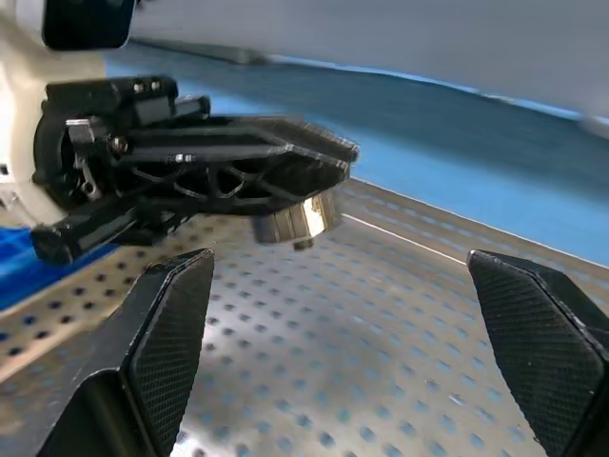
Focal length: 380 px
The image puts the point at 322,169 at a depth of 11.9 cm.
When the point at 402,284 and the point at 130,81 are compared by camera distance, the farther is the point at 402,284.
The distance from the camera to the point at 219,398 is 20.6 cm.
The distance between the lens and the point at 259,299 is 26.0 cm.
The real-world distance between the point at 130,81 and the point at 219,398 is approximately 16.6 cm.
